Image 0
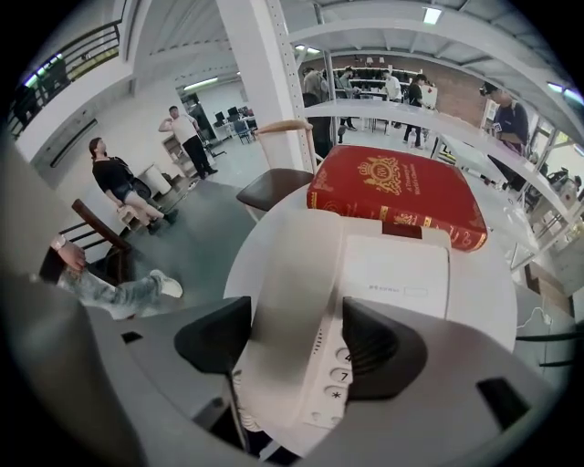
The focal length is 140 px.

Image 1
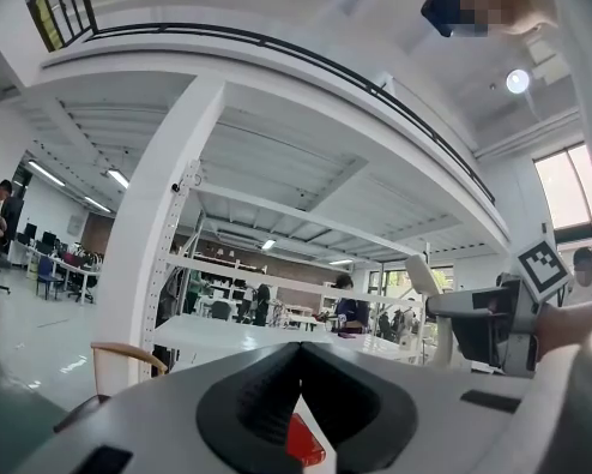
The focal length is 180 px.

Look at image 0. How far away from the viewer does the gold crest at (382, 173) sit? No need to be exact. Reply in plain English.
Looks like 19 centimeters.
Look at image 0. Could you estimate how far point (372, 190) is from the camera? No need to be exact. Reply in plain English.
Maybe 17 centimeters.
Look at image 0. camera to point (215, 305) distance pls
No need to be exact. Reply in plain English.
I'd estimate 7 centimeters.
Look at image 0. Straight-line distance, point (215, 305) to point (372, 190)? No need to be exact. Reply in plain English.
Approximately 21 centimeters.
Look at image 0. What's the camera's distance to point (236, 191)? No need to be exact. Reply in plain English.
Roughly 202 centimeters from the viewpoint.
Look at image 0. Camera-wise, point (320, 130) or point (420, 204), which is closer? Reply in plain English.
Point (420, 204) is the nearer one.
